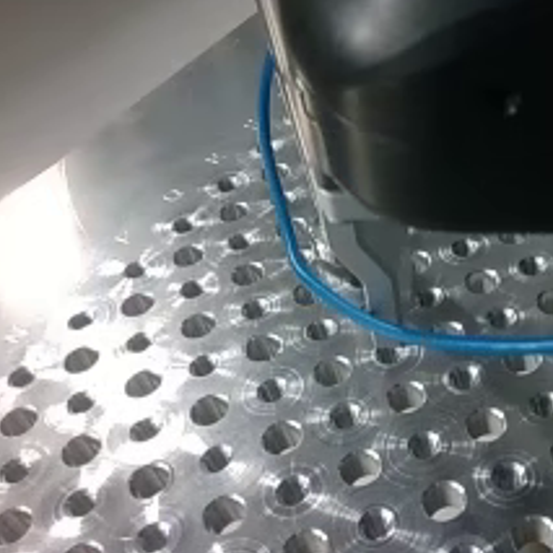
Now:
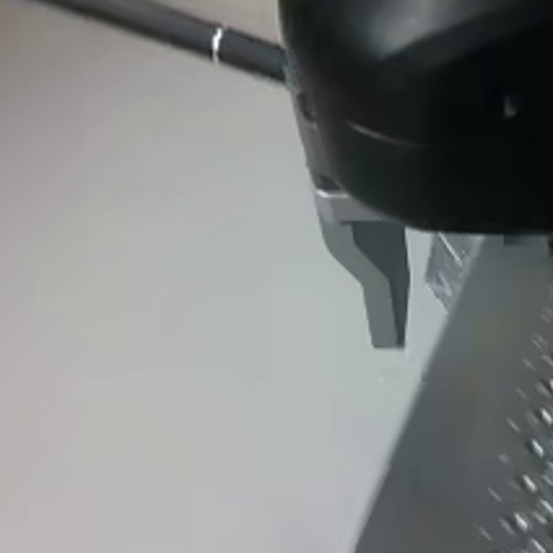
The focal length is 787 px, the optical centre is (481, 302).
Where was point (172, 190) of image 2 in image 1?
out of view
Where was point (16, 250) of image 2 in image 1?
out of view
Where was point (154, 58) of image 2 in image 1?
out of view
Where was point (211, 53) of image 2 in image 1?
out of view
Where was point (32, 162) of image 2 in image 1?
out of view
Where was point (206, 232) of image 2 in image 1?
out of view
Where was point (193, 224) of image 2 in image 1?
out of view
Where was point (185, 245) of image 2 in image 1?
out of view
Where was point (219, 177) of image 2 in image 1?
out of view
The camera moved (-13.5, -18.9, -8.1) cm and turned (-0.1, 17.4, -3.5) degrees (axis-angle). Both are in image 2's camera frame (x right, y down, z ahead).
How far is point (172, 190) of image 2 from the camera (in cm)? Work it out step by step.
Match in image 1: out of view, so can't triangulate
Depth by eye ≈ 48.7 cm
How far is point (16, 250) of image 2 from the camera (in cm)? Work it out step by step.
Match in image 1: out of view, so can't triangulate
Depth by eye ≈ 42.4 cm
